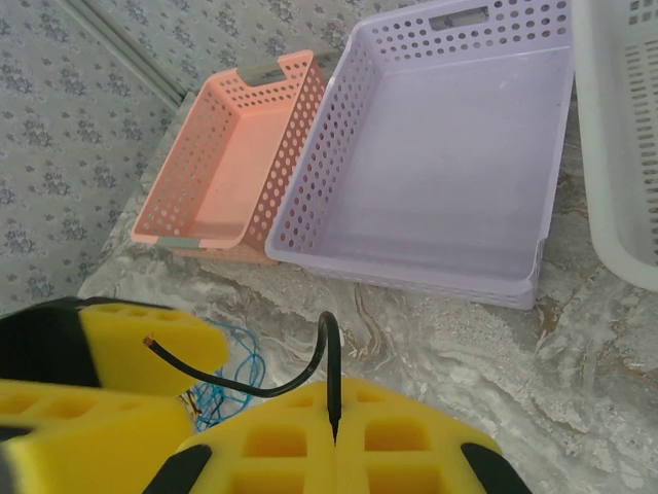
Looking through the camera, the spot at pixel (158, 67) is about 0.818 meters away.
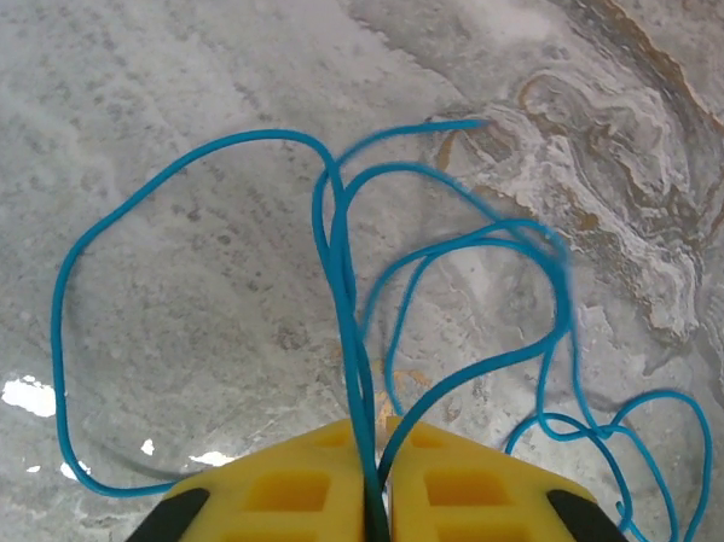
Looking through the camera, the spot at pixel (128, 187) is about 0.100 meters away.
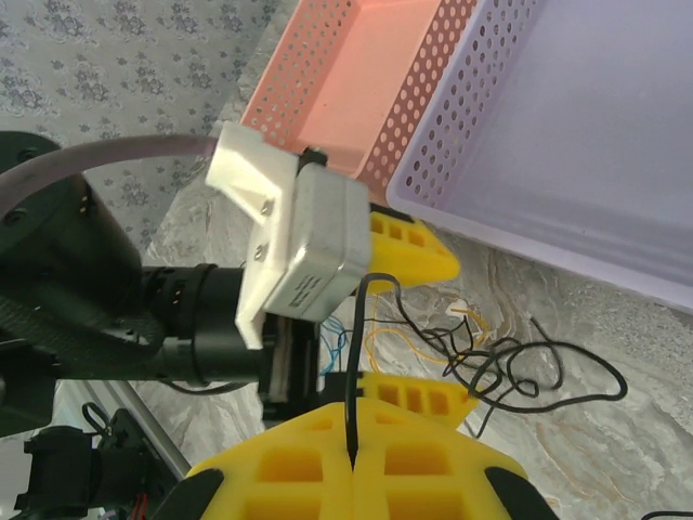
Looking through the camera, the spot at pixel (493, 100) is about 0.399 meters away.
